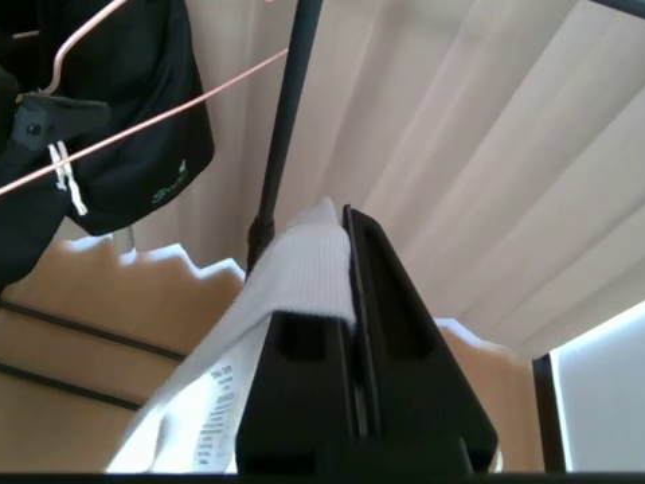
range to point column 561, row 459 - 51.8 inches
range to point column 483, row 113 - 34.0 inches
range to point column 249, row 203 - 47.4 inches
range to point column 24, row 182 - 21.3 inches
